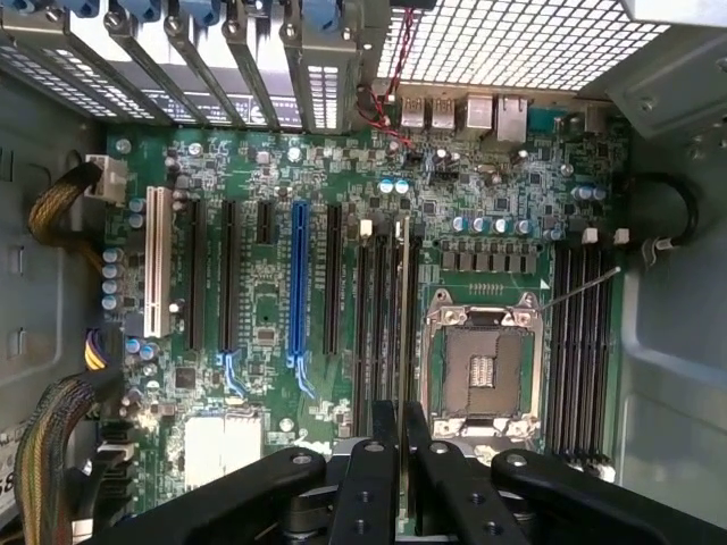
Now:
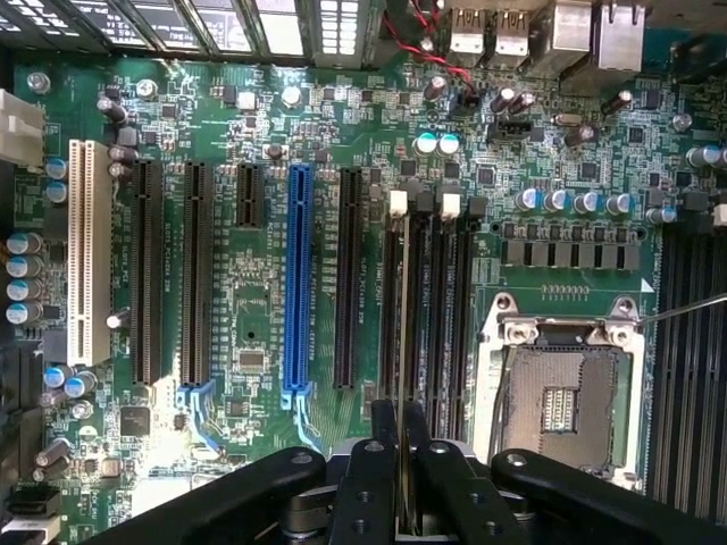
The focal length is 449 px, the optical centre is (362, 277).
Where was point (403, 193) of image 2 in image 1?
[369, 222]
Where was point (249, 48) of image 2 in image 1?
[264, 120]
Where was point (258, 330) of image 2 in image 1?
[270, 315]
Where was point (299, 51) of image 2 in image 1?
[298, 123]
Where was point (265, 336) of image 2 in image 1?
[275, 319]
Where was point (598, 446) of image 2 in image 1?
[510, 398]
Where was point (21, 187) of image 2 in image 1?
[110, 217]
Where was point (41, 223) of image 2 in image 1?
[123, 241]
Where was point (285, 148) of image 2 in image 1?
[290, 189]
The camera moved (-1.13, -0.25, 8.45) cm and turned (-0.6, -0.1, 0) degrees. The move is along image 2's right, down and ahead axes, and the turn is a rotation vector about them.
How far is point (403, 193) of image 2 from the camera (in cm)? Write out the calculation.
Same point in image 1: (369, 222)
Lens distortion: small
Without the rotation = (369, 222) rotated by (0.6, 0.1, 0) degrees = (370, 217)
Parallax in x = 370 - 403 = -33 px
Pixels from centre = 370 - 362 = 8 px
Depth = (focal length · move right - pixels from centre · move ahead) / parallax = (449 · (-1.13) - 8 · 8.45) / (-33) = (-507.37 - 67.6) / (-33) = -574.97 / (-33) = 17.4 cm
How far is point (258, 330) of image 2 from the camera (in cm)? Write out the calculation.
Same point in image 1: (270, 315)
Lens distortion: small
Without the rotation = (270, 315) rotated by (0.6, 0.1, 0) degrees = (271, 310)
Parallax in y = 310 - 330 = -20 px
Pixels from centre = 310 - 277 = 33 px
Depth = (focal length · move down - pixels from centre · move ahead) / parallax = (449 · (-0.25) - 33 · 8.45) / (-20) = (-112.25 - 278.85) / (-20) = -391.1 / (-20) = 19.6 cm
